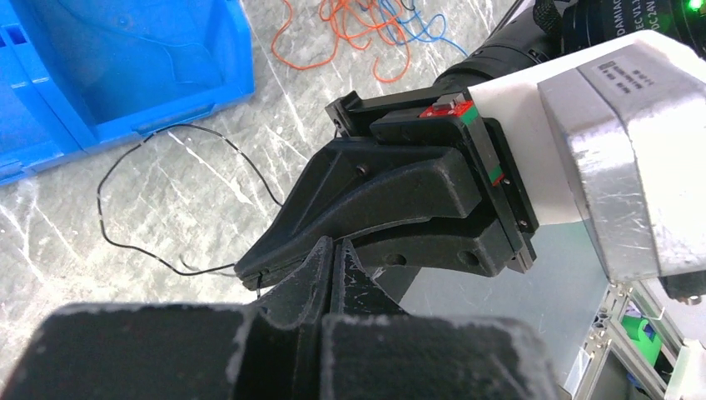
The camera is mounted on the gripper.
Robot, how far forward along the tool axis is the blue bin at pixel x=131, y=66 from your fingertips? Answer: 23.9 centimeters
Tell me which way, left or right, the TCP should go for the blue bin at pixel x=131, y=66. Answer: left
